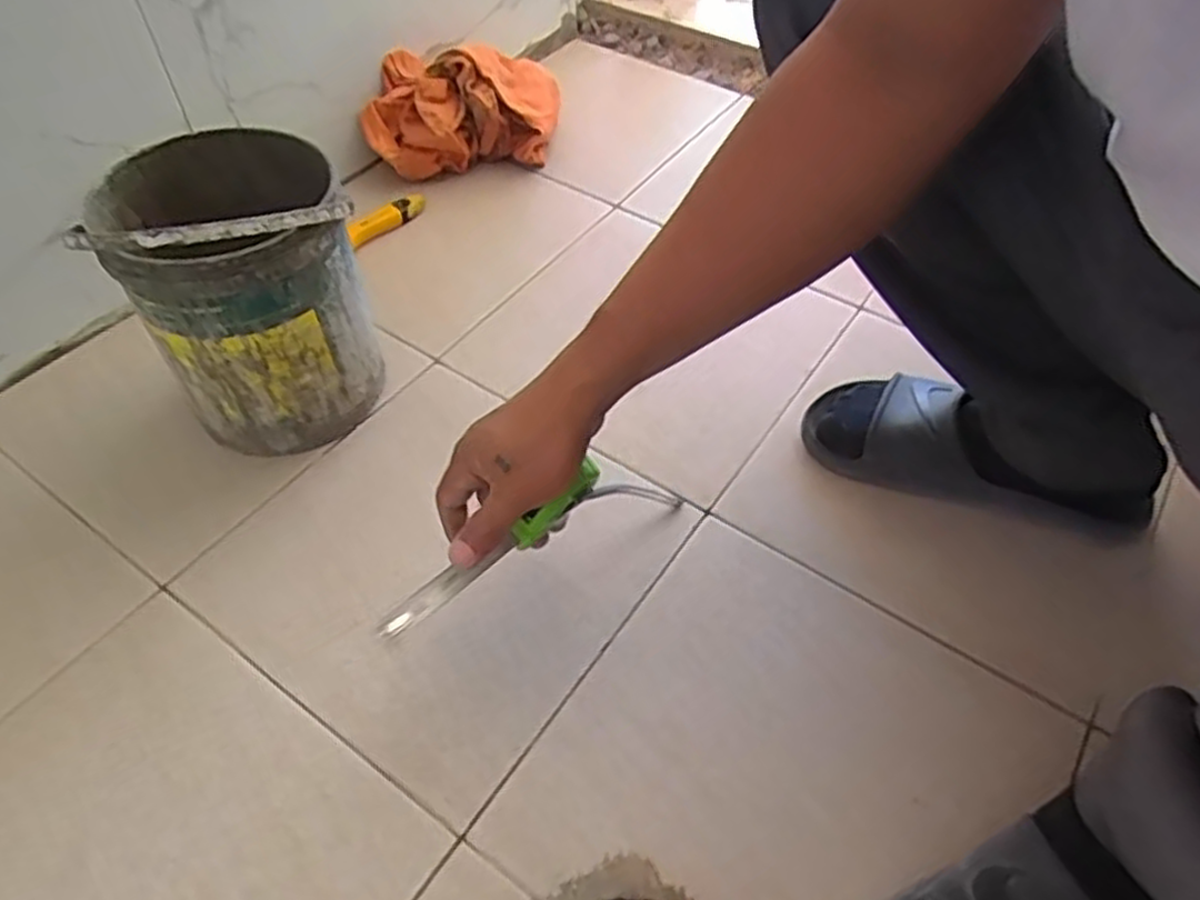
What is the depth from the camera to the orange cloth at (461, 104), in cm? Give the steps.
Opposite edges: (359, 119), (561, 104)
Physical size across the view: about 24.1 cm
Apparent size = sqrt((561 - 359)^2 + (119 - 104)^2) = 203 px
Focal length: about 790 px
Depth = focal length * physical size / apparent size = 790 * 24.1 / 203 = 93.8 cm
